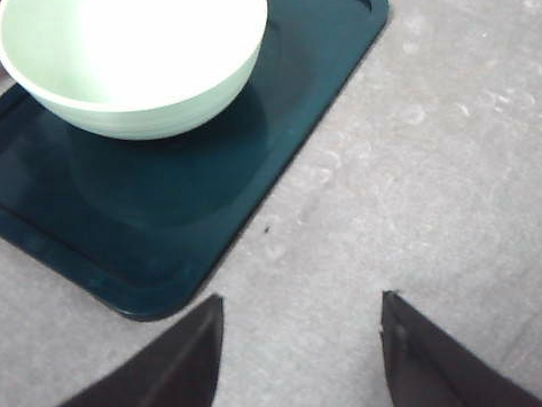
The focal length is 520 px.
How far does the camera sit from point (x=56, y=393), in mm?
236
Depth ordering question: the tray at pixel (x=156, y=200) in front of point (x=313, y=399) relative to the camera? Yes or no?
no
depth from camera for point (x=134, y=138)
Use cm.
26.2
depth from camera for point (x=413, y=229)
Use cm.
27.2
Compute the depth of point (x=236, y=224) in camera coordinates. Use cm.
26.8
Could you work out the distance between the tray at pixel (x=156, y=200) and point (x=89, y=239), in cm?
3.8
